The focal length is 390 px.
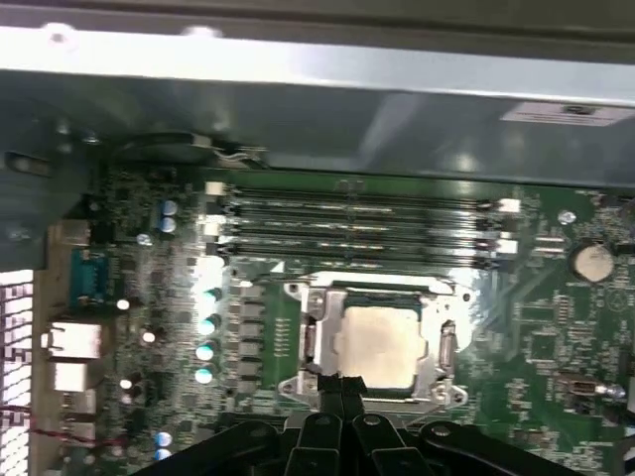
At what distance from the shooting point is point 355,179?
0.213m

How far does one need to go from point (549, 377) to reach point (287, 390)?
0.482ft

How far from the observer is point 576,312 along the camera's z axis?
8.53 inches

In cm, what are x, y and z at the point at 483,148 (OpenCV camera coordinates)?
(6.2, -3.5, 14.5)

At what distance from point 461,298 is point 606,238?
0.287 feet

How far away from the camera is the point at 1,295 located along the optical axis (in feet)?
0.527

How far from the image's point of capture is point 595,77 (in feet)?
0.208

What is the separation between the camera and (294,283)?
21.5 cm

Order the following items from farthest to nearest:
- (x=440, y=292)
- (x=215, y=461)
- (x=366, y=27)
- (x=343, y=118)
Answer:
(x=440, y=292), (x=343, y=118), (x=215, y=461), (x=366, y=27)

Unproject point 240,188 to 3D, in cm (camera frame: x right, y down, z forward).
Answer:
(-4.1, -2.9, 21.1)

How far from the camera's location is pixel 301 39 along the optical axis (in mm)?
63

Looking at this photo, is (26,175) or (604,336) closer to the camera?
(26,175)

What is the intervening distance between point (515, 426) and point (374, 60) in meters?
0.229

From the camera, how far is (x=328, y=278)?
0.214 meters

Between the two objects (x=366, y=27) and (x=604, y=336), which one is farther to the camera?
(x=604, y=336)

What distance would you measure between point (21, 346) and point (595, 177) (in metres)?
0.280

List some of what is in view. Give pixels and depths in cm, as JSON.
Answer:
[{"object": "cpu", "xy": [381, 342], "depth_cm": 20.9}]

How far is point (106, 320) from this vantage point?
0.194 meters
